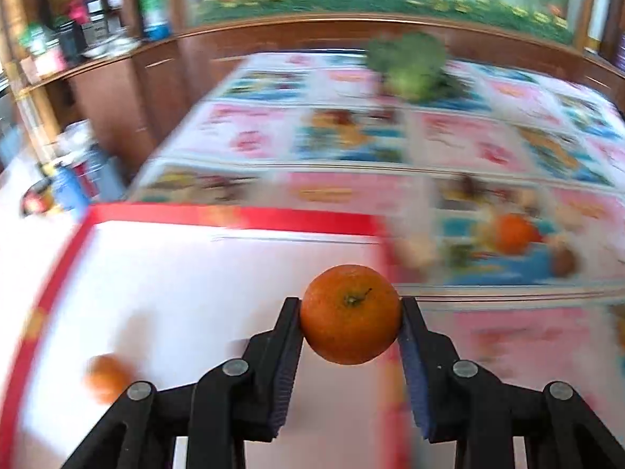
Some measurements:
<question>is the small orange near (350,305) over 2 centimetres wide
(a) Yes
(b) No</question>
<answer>(a) Yes</answer>
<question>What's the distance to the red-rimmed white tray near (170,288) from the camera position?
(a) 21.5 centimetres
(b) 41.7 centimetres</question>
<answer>(a) 21.5 centimetres</answer>
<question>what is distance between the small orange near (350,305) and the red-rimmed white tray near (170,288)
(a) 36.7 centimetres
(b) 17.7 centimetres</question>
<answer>(b) 17.7 centimetres</answer>
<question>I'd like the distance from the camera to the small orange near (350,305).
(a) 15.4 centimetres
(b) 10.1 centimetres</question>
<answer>(b) 10.1 centimetres</answer>
